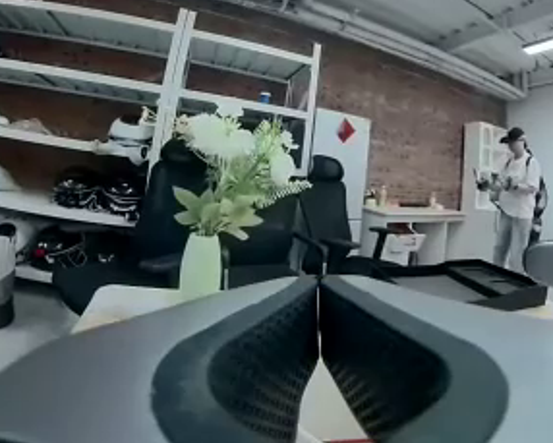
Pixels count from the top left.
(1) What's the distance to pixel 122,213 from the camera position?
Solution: 170.5 cm
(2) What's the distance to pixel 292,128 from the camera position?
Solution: 222.3 cm
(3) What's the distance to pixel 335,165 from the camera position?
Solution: 195.0 cm
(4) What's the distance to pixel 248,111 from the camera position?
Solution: 195.1 cm
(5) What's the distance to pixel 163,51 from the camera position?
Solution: 198.0 cm
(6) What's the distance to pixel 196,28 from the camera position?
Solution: 211.5 cm
